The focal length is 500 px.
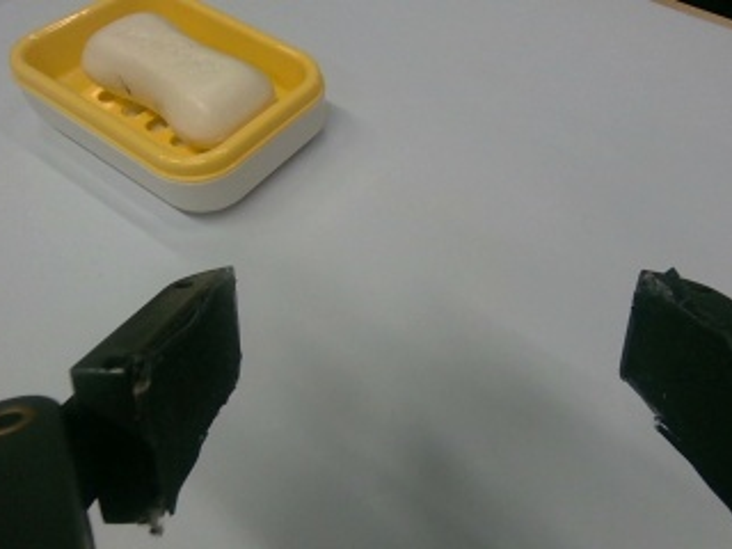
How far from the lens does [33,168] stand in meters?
0.24

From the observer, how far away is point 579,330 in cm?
20.6

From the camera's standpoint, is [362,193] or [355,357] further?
[362,193]

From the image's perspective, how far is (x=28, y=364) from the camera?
18.7 centimetres

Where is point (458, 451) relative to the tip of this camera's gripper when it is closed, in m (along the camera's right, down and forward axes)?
(0.021, 0.057, 0.064)

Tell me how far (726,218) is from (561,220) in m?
0.09

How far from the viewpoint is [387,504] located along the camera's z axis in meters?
0.17

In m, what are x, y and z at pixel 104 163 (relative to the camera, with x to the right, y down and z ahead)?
(-0.126, -0.054, 0.243)

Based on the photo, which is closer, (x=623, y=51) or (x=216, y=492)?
(x=216, y=492)

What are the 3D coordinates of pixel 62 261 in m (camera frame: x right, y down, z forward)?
(-0.127, -0.005, 0.212)

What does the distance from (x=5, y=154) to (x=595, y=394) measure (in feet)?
0.95

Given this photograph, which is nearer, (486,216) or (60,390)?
(60,390)

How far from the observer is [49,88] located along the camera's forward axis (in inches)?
8.62

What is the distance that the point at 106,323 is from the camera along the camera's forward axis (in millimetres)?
198

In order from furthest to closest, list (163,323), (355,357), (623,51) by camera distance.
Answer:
1. (623,51)
2. (355,357)
3. (163,323)

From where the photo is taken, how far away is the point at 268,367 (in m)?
0.19

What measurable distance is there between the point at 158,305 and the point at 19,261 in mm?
178

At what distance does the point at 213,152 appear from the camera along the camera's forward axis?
0.20 meters

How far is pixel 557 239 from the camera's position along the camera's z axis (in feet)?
0.76

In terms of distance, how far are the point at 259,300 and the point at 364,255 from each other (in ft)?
0.16

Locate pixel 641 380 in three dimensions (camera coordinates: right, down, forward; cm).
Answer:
(4.7, 1.8, 8.4)

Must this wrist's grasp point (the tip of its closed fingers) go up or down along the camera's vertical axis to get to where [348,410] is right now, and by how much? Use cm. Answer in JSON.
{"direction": "down", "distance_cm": 4.4}

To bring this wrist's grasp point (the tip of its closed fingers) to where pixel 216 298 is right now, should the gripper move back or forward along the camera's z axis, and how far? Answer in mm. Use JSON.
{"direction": "back", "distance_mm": 34}

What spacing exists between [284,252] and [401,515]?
0.12 m

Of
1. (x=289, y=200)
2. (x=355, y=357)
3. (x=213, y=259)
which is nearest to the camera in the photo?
(x=355, y=357)

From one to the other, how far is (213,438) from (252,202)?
109 mm

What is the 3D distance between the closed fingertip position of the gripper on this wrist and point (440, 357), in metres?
0.09
